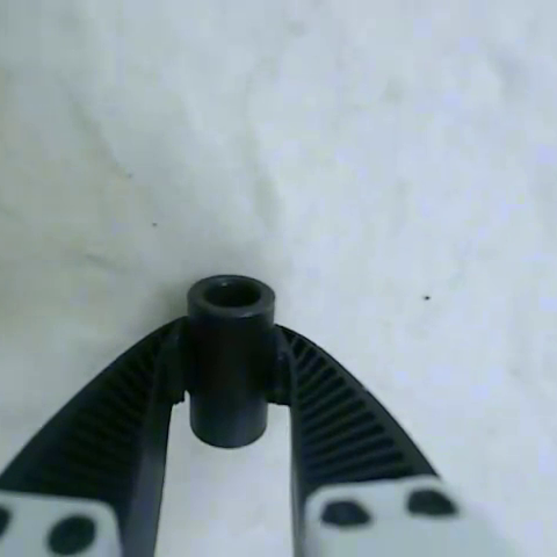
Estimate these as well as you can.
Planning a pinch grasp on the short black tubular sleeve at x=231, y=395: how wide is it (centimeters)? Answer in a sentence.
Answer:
The width of the short black tubular sleeve at x=231, y=395 is 2.2 centimeters.
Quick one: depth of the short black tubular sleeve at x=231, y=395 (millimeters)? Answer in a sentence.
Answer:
Relative to the camera, the short black tubular sleeve at x=231, y=395 sits at a depth of 119 millimeters.
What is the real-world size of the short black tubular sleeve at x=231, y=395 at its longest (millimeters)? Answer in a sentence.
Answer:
Measured along its longest side, the short black tubular sleeve at x=231, y=395 is about 41 millimeters.
